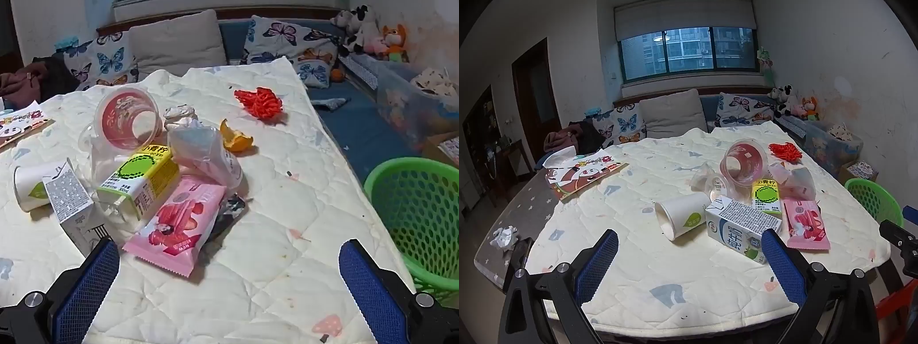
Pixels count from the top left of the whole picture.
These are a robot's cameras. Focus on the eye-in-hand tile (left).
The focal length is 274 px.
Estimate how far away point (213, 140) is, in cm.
29.4
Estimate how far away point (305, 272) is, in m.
0.231
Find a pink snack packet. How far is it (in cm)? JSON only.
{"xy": [180, 229], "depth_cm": 24.6}
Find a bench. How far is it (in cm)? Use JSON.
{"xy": [271, 286], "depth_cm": 22.1}
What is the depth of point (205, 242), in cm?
26.9
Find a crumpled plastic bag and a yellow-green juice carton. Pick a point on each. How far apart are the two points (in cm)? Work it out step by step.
Crumpled plastic bag: pixel (202, 151), depth ≈ 29.3 cm
Yellow-green juice carton: pixel (138, 178), depth ≈ 29.1 cm
Difference in the image plane ≈ 7.7 cm
Depth difference = 29.3 − 29.1 = 0.2 cm
Straight-line distance = √(difference in the image plane² + depth difference²) = √(7.7² + 0.2²) = 7.7 cm
